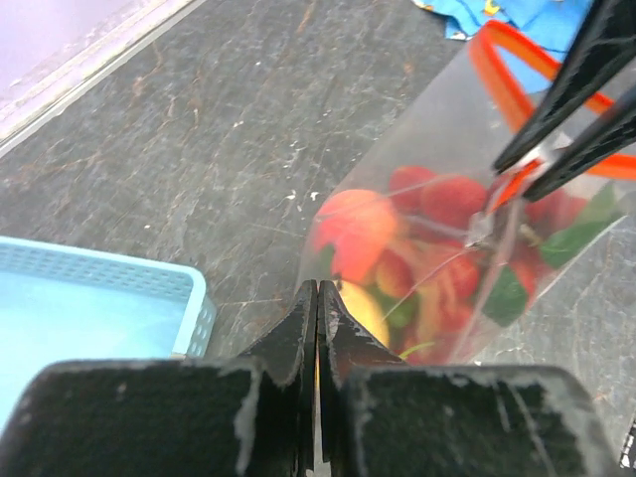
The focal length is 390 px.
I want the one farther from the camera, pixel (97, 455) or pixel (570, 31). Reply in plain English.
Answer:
In this photo, of pixel (97, 455) and pixel (570, 31), the more distant one is pixel (570, 31).
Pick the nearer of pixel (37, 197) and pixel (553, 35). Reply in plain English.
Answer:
In this photo, of pixel (37, 197) and pixel (553, 35), the one closer to the camera is pixel (37, 197).
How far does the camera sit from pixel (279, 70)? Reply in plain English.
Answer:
In this image, the depth of pixel (279, 70) is roughly 517mm.
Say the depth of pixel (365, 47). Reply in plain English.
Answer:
In camera coordinates, pixel (365, 47) has a depth of 530mm.
